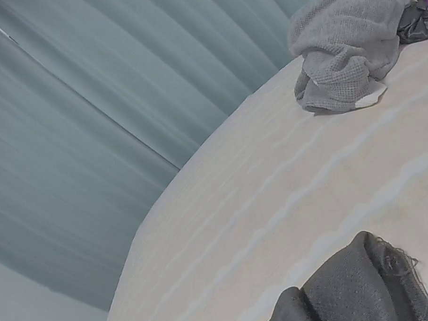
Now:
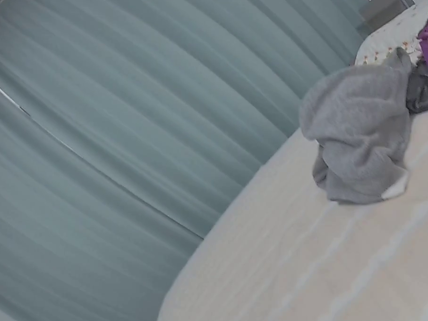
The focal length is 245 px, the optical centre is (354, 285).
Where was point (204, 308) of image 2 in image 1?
[173, 226]
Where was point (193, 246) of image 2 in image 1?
[171, 176]
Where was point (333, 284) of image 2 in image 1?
[294, 182]
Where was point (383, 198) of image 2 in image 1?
[357, 106]
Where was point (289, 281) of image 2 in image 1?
[255, 186]
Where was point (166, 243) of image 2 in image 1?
[144, 172]
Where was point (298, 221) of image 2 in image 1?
[274, 134]
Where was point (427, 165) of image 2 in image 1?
[406, 81]
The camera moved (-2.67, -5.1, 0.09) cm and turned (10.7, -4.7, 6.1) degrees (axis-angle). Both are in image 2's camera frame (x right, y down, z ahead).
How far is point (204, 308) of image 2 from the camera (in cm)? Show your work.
Same point in image 1: (173, 226)
Lens distortion: too large to triangulate
Estimated depth ~ 50.7 cm
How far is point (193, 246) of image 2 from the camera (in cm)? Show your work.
Same point in image 1: (171, 176)
Lens distortion: too large to triangulate
Estimated depth ~ 134.0 cm
